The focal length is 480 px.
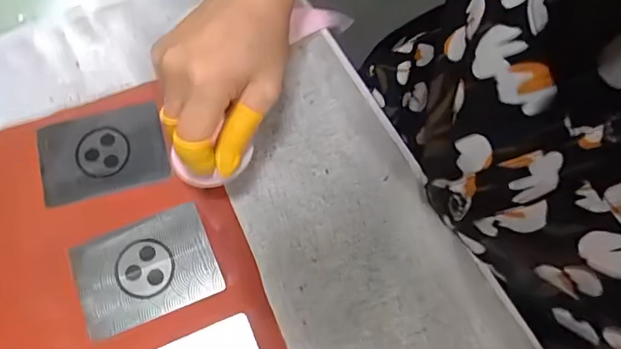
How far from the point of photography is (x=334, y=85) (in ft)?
1.184

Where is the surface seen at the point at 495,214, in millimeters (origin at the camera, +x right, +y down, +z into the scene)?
(81, 18, 227)

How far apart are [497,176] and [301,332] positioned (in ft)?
0.484

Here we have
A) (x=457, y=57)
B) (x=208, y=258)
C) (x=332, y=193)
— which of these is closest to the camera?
(x=457, y=57)

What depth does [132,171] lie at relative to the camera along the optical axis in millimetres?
314

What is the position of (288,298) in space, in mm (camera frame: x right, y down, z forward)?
(-15, 79, 304)

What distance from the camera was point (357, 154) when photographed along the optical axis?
1.126ft

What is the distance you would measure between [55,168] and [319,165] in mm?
182

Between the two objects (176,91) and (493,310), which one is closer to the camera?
(176,91)

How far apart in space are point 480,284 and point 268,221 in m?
0.139

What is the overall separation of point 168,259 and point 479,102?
0.198m

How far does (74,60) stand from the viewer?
0.350m

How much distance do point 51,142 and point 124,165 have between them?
2.16 inches

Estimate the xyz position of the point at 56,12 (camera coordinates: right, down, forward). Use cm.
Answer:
(-20.5, -13.1, 36.5)

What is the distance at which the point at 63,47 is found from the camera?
352 mm

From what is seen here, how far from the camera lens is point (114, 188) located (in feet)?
1.013

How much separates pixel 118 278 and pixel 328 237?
5.44 inches

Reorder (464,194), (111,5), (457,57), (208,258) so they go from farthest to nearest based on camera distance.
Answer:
(111,5)
(208,258)
(457,57)
(464,194)

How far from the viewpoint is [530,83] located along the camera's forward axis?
216 mm

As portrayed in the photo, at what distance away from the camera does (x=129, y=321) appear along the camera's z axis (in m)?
0.279

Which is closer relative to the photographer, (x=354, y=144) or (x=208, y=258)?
(x=208, y=258)

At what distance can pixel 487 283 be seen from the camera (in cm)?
31.9
